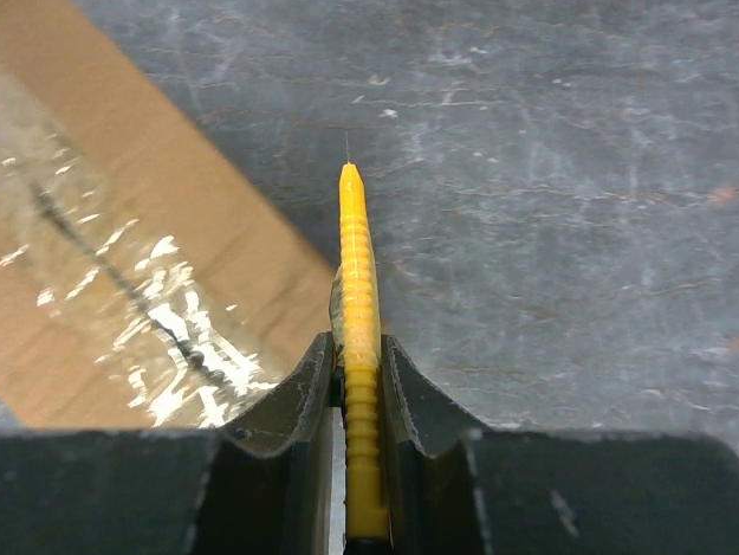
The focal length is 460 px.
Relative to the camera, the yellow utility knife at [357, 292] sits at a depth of 12.4 cm.
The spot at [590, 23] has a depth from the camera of 32.3 cm.
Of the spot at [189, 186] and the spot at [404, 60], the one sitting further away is the spot at [404, 60].
